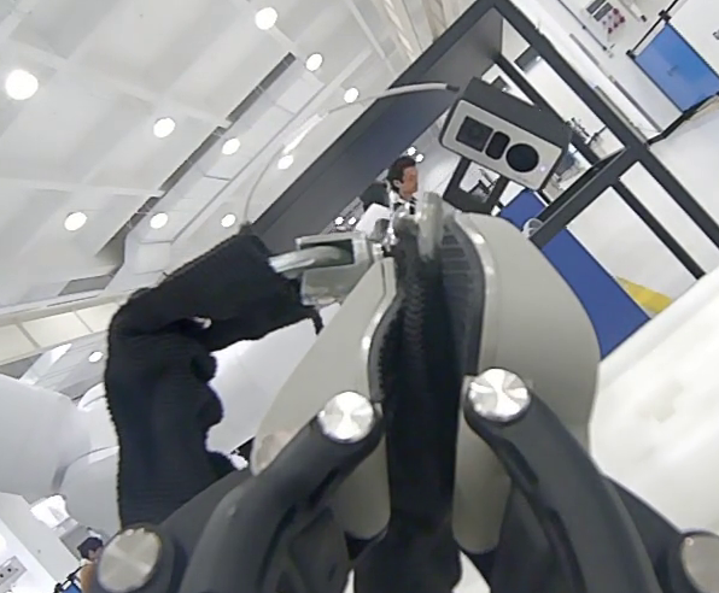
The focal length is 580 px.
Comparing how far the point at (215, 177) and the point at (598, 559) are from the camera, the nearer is the point at (598, 559).
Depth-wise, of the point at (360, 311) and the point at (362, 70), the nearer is the point at (360, 311).
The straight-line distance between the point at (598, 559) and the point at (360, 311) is 61 millimetres.
